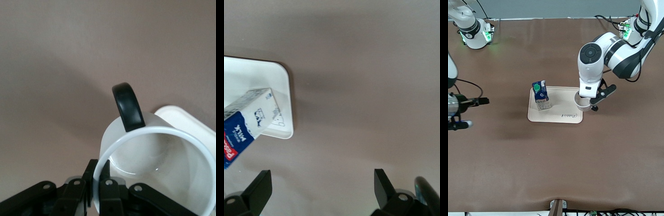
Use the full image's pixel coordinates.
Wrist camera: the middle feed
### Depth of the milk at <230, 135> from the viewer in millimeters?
roughly 319 mm

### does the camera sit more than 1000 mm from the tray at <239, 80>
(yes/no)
no

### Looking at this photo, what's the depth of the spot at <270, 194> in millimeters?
roughly 145 mm

